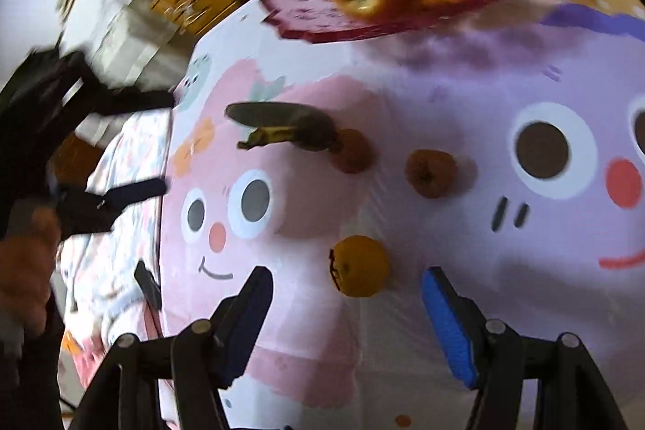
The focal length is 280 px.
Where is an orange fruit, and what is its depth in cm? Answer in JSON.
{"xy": [359, 265], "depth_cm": 16.0}
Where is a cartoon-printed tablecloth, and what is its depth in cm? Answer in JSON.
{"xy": [505, 248], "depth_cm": 15.2}
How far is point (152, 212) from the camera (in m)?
0.637
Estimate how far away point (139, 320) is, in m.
0.556
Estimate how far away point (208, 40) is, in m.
0.419
